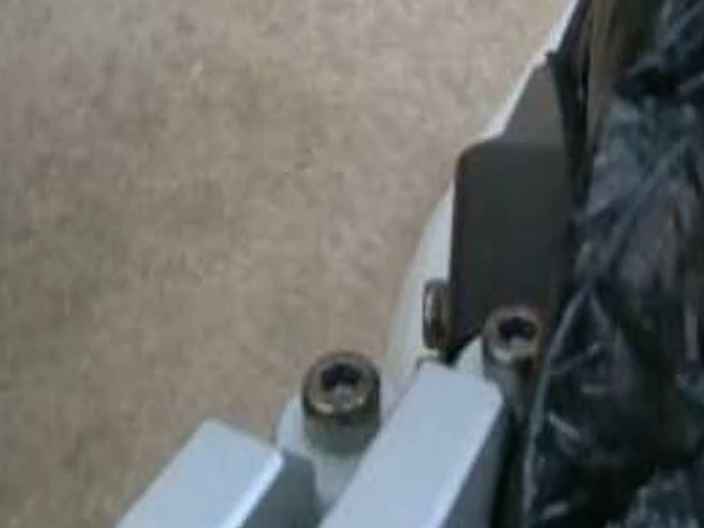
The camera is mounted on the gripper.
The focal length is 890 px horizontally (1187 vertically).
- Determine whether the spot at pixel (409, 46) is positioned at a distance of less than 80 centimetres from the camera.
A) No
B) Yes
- B
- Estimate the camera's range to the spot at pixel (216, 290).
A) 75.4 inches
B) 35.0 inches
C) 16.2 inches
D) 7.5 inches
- C
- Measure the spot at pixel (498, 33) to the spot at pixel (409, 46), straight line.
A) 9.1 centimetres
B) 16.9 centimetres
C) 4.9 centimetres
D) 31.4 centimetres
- C
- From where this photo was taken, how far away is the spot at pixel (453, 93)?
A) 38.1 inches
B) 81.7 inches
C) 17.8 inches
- C
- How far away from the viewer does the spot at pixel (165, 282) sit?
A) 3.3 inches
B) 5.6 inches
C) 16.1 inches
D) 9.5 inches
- C
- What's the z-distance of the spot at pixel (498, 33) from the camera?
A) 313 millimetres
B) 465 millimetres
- B
